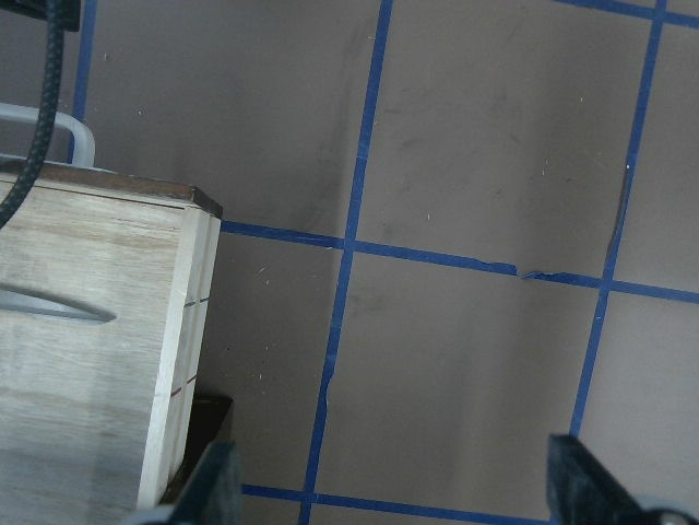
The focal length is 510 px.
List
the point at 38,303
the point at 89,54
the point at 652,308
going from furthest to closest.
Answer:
the point at 652,308 → the point at 89,54 → the point at 38,303

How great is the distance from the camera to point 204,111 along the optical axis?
42.3cm

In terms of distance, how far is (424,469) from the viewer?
0.465 m

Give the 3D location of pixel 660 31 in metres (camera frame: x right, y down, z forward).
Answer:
(0.264, -0.199, 0.430)

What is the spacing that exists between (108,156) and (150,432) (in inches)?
9.76

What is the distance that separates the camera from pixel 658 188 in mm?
445

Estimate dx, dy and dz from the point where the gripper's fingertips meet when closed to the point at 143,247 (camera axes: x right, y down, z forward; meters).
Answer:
(-0.145, -0.068, 0.165)

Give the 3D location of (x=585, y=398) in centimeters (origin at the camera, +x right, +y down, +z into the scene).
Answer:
(21.5, 12.3, 46.4)

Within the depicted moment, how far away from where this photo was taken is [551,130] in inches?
17.15

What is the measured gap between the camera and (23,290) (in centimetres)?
32.3

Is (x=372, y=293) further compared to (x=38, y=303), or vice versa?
(x=372, y=293)

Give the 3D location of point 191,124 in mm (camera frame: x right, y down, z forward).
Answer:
(-133, -117, 423)

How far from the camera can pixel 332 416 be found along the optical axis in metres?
0.456

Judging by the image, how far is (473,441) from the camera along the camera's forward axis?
46.4cm

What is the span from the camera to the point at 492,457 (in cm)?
46.7

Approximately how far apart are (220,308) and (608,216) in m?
0.351

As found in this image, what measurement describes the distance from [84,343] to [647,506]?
50.8 centimetres

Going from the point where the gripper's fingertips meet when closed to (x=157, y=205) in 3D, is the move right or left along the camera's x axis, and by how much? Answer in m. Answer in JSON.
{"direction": "left", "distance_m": 0.124}

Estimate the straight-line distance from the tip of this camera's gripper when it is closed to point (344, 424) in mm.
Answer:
310

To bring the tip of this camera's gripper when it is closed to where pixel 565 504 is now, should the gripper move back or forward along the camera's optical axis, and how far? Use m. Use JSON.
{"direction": "back", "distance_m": 0.028}

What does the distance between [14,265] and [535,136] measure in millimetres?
406

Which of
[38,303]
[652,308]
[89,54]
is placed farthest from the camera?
[652,308]

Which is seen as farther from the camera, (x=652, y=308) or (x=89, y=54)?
(x=652, y=308)

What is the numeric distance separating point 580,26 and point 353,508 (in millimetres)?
467

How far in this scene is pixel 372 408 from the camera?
45.7cm

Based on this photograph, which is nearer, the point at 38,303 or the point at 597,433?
the point at 38,303

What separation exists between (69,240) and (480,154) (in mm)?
321
